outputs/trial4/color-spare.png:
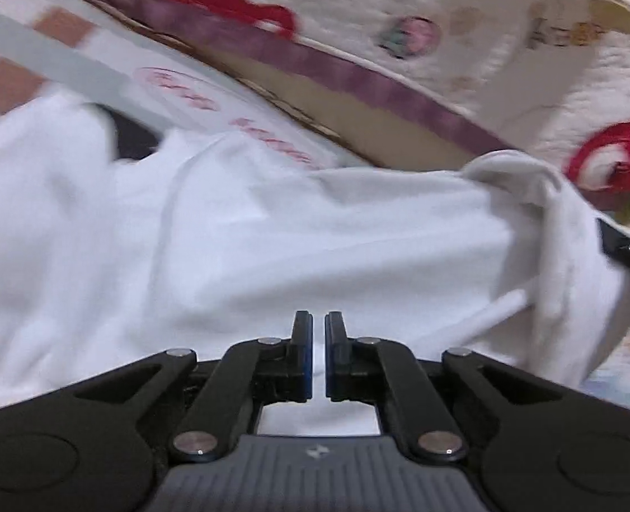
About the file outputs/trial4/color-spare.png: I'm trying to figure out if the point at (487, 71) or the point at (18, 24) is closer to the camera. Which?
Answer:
The point at (18, 24).
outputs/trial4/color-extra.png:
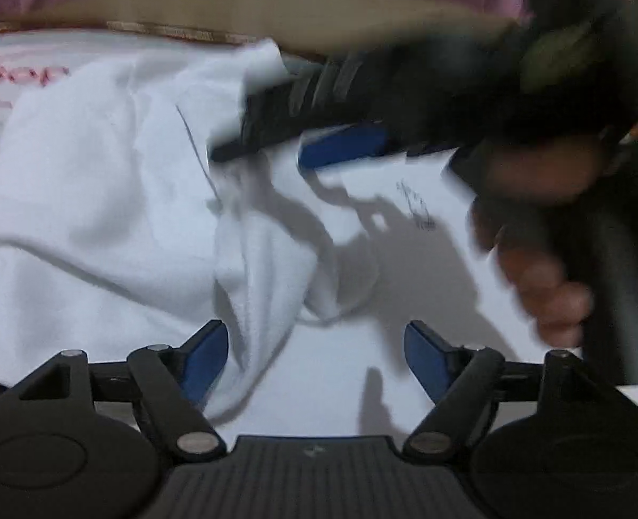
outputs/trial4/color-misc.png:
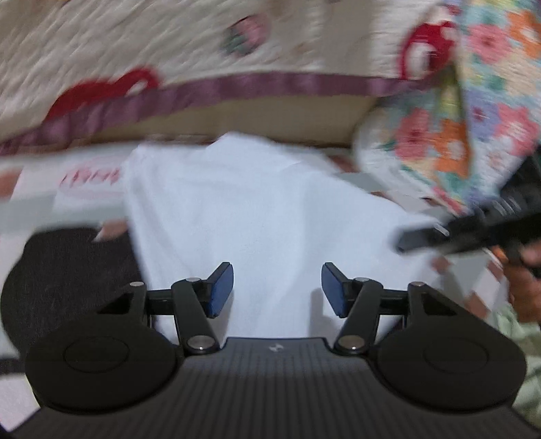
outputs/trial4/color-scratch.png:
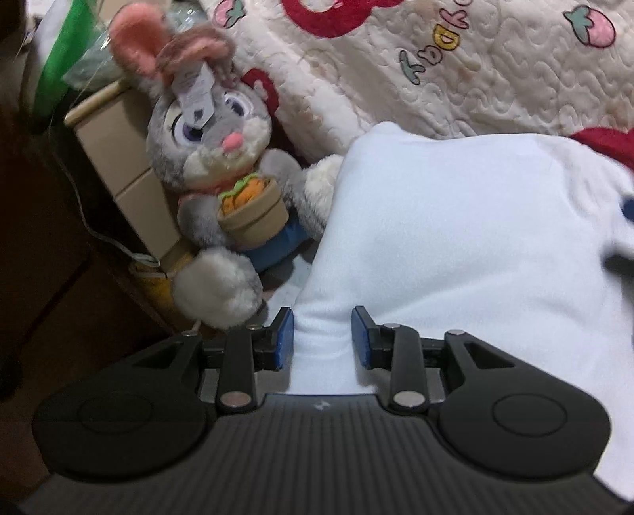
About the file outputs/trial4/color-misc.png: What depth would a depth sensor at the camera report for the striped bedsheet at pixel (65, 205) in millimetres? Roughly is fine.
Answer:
228 millimetres.
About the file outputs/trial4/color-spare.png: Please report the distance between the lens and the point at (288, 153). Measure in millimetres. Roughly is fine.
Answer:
506 millimetres.
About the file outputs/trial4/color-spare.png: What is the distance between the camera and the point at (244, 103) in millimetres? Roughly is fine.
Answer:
500 millimetres.
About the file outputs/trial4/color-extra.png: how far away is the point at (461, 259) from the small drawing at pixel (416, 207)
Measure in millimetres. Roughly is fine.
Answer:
57 millimetres.
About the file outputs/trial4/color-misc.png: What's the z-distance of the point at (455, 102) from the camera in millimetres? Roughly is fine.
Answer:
535 millimetres.
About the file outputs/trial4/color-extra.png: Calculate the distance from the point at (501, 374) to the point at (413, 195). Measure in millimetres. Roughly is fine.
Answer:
251 millimetres.
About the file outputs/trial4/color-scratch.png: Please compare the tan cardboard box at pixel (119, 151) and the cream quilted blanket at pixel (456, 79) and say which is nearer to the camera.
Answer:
The cream quilted blanket.
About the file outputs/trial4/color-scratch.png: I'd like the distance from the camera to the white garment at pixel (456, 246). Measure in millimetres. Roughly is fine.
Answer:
157 millimetres.
